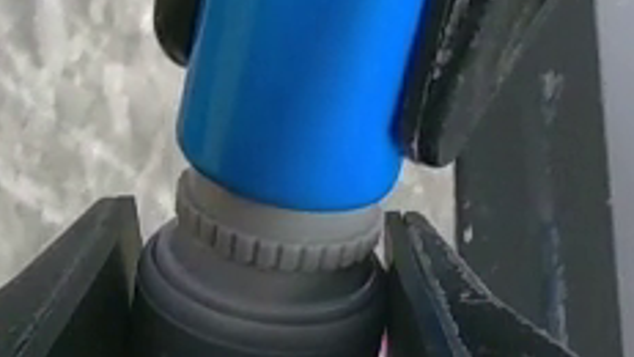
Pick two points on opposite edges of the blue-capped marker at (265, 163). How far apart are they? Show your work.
Physical size: about 2.5 cm
Edge pixels: (182, 150), (393, 185)
Size in the image = sqrt((393 - 182)^2 + (185 - 150)^2) = 214 px
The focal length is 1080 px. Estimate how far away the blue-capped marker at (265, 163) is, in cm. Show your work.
Distance from the camera = focal length * physical size / size in the image = 1080 * 2.5 / 214 = 12.6 cm
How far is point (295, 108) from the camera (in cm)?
11.8
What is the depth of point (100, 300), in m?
0.114
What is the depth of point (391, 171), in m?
0.127
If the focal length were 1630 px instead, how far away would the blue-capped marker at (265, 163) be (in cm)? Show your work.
Distance from the camera = focal length * physical size / size in the image = 1630 * 2.5 / 214 = 19.0 cm
